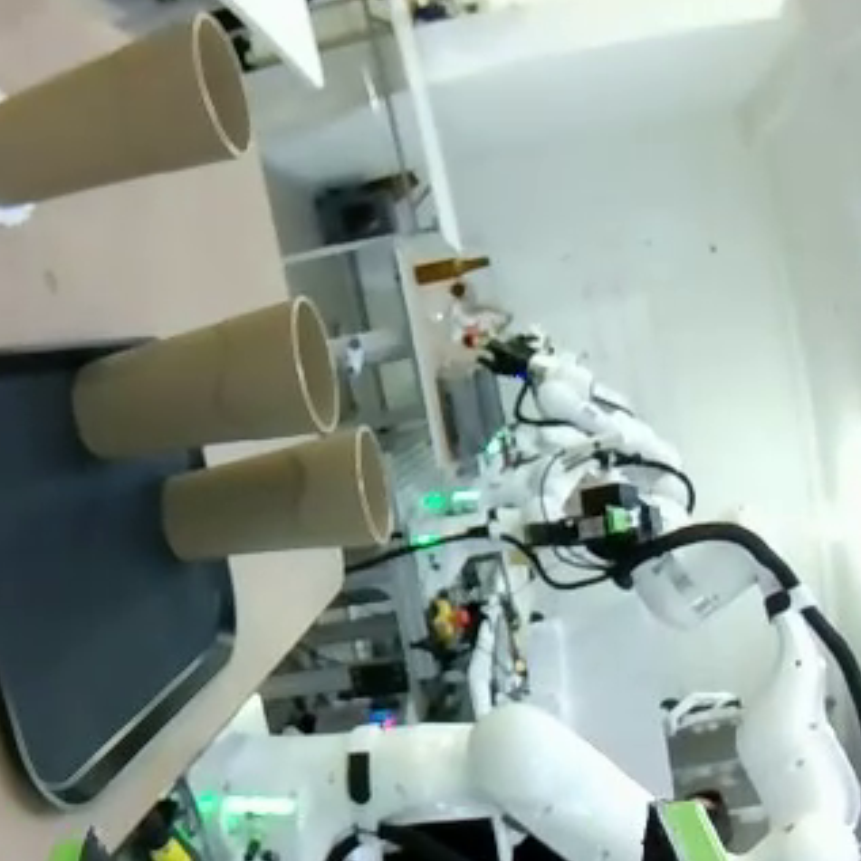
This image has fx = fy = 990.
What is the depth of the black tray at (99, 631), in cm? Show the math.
Physical span ≈ 26.0 cm
Edge pixels: (39, 350), (135, 752)
Span in the image = √((135 - 39)² + (752 - 350)²) = 413 px
Depth = focal length × physical span / span in the image = 990 × 26.0 / 413 = 62.3 cm
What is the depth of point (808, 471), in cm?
502.9
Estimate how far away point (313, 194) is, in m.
4.36
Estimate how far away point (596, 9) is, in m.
3.65
